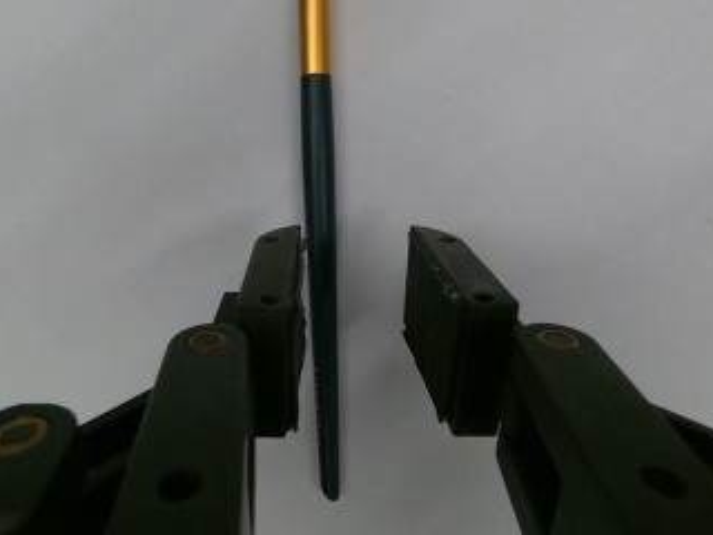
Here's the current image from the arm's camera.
From where the picture was taken, pixel (137, 23) is about 11.8 cm away.
From where the picture was taken, pixel (428, 183) is about 12.3 cm away.
From where the picture was taken, the thin paintbrush seen at (319, 168) is about 11.9 cm away.
